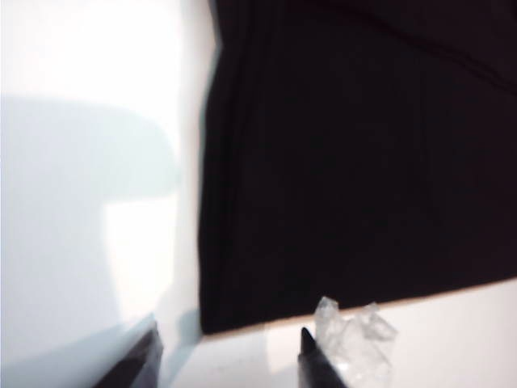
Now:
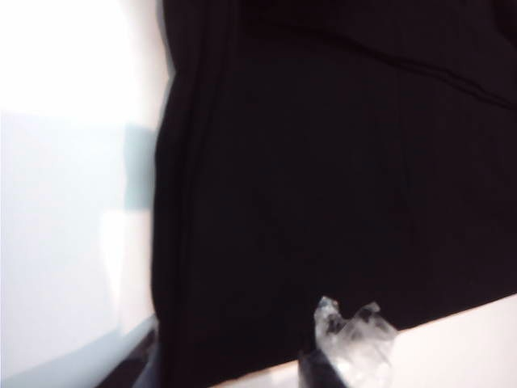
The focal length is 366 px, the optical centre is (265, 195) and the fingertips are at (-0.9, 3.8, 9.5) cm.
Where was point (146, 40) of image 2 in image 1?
[193, 7]
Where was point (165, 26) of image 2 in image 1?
[214, 1]
